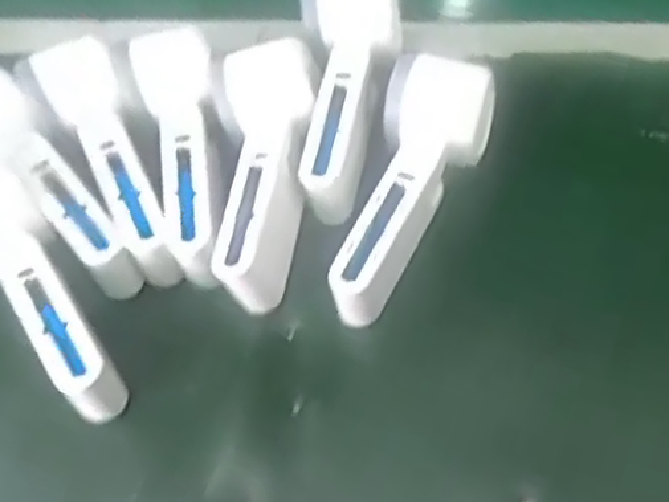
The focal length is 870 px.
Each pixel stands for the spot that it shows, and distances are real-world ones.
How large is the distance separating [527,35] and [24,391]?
369 mm

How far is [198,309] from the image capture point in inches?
19.20

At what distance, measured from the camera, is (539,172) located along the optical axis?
48.3cm

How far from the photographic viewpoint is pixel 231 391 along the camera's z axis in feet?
1.493

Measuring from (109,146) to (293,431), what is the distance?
0.643 ft

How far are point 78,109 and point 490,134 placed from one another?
0.765 ft

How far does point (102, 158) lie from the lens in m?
0.518

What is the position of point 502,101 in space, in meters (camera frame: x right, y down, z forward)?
(0.101, -0.088, 0.523)

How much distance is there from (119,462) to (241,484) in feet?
0.203

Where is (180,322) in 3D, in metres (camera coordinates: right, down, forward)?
(-0.080, 0.040, 0.487)

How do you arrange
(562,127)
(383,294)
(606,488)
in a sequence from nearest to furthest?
(606,488)
(383,294)
(562,127)

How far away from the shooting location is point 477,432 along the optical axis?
40.1cm

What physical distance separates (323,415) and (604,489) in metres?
0.141

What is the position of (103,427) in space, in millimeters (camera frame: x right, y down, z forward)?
(-113, 89, 455)

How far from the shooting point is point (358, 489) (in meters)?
0.405

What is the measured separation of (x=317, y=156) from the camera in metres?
0.482

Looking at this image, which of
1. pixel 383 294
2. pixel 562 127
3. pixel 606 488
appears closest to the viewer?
pixel 606 488

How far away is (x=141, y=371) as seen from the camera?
47.3 centimetres

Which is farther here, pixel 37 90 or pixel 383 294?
pixel 37 90

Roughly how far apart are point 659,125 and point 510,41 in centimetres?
11.7

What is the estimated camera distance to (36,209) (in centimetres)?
50.2

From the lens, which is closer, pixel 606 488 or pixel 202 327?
pixel 606 488

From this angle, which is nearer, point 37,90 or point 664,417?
point 664,417
